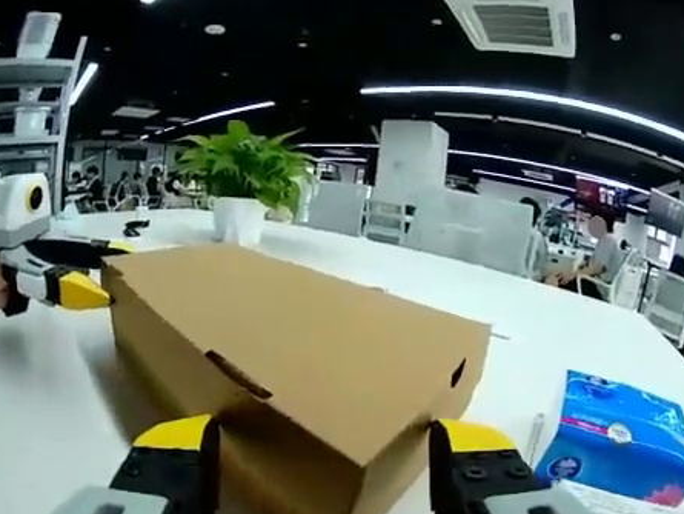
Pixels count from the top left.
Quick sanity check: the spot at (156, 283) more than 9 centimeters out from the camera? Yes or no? yes
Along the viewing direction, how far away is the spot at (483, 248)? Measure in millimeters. around 1085 millimeters
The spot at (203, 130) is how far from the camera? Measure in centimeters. around 525.7 centimeters
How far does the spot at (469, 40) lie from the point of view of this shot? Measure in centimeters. around 247.6 centimeters
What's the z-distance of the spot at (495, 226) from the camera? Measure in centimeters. around 107.5 centimeters
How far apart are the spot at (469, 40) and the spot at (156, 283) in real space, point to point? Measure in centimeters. around 343.6 centimeters
